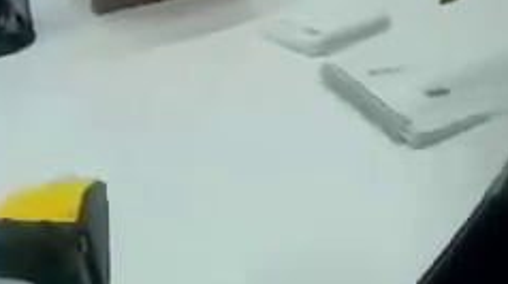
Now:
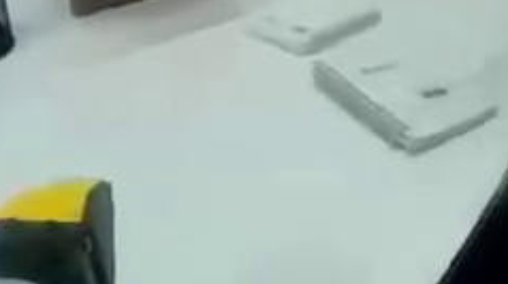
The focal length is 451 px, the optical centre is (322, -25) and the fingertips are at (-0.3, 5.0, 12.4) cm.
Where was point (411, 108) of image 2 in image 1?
[414, 105]
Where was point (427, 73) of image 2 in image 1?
[432, 75]
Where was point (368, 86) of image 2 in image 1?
[375, 86]
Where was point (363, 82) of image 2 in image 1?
[371, 82]
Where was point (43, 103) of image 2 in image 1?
[61, 97]
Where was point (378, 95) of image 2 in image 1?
[384, 93]
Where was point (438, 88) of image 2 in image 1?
[441, 88]
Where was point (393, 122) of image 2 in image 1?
[396, 117]
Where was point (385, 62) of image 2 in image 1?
[392, 65]
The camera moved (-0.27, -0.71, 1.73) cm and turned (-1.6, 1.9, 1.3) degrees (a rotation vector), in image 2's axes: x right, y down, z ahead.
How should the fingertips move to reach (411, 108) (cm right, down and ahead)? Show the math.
In image 1: (414, 105)
Lens distortion: small
With the camera's turn undone = (414, 105) rotated by (1.6, -1.9, -1.3) degrees = (401, 89)
Shift in y = 89 - 108 = -19 px
Pixels from centre = 89 - (-25) = 114 px
Depth = (focal length × move down - pixels from centre × move ahead) / shift = (451 × (-0.71) - 114 × 1.73) / (-19) = (-320.21 - 197.22) / (-19) = -517.43 / (-19) = 27.2 cm
Right of the camera ≈ 5.6 cm
Down from the camera ≈ 8.4 cm
From the fingertips = (right, down, depth) - fingertips = (5.6, 8.4, 27.2) - (-0.3, 5.0, 12.4) = (5.9, 3.4, 14.8) cm
Between the fingers? no
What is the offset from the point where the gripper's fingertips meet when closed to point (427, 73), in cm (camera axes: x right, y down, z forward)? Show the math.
In image 1: (432, 75)
Lens distortion: small
With the camera's turn undone = (432, 75) rotated by (1.6, -1.9, -1.3) degrees = (418, 59)
Shift in y = 59 - 73 = -14 px
Pixels from centre = 59 - (-25) = 84 px
Depth = (focal length × move down - pixels from centre × move ahead) / shift = (451 × (-0.71) - 84 × 1.73) / (-14) = (-320.21 - 145.32) / (-14) = -465.53 / (-14) = 33.3 cm
Right of the camera ≈ 8.0 cm
Down from the camera ≈ 7.5 cm
From the fingertips = (right, down, depth) - fingertips = (8.0, 7.5, 33.3) - (-0.3, 5.0, 12.4) = (8.3, 2.5, 20.9) cm
Between the fingers? no
